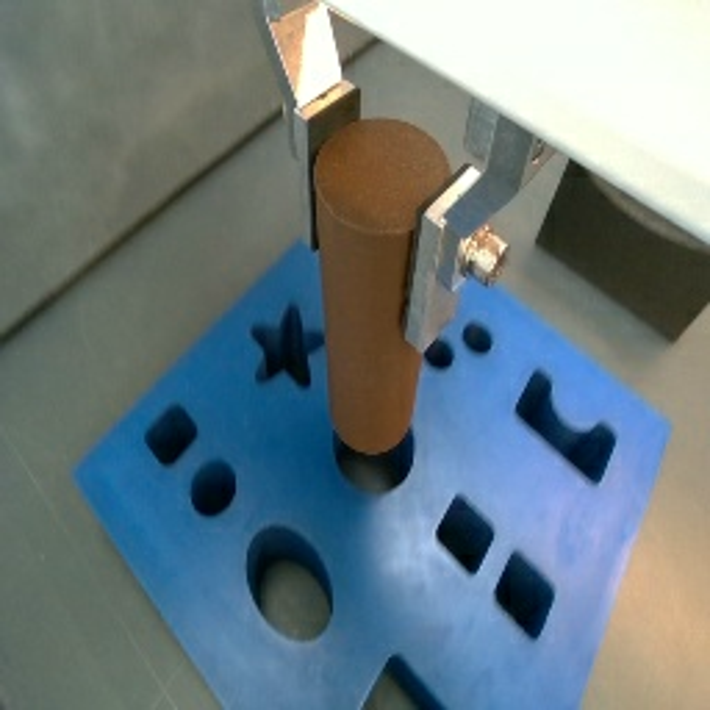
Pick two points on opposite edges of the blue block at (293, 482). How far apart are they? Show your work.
Real span ≈ 26.9 cm
Edges: (101, 442), (628, 553)
Span in pixels = √((628 − 101)² + (553 − 442)²) = 539 px
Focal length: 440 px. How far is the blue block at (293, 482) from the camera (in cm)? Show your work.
Distance from the camera = focal length × real span / span in pixels = 440 × 26.9 / 539 = 22.0 cm
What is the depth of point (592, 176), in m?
0.32
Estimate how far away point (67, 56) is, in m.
0.31
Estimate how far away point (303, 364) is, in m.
0.28
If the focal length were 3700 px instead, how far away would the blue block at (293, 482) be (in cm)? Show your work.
Distance from the camera = focal length × real span / span in pixels = 3700 × 26.9 / 539 = 184.7 cm
